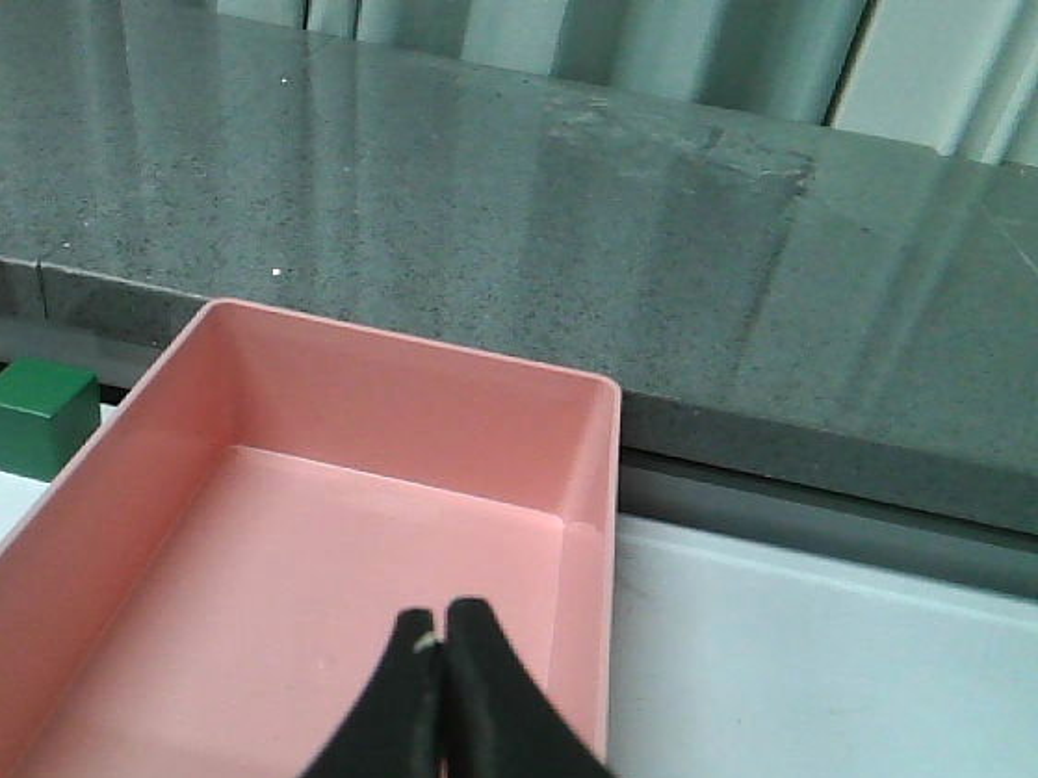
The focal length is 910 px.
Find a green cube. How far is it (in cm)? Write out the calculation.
Pixel: (38, 413)
Edge pixels: (21, 473), (46, 361)
Span in the image = sqrt((46 - 21)^2 + (473 - 361)^2) = 115 px
True span ≈ 6.6 cm
Distance from the camera = focal length * true span / span in the image = 910 * 6.6 / 115 = 52.2 cm
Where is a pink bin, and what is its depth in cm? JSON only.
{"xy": [166, 641], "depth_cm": 43.6}
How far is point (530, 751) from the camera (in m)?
0.079
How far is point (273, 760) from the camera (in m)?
0.392
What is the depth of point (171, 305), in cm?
53.1
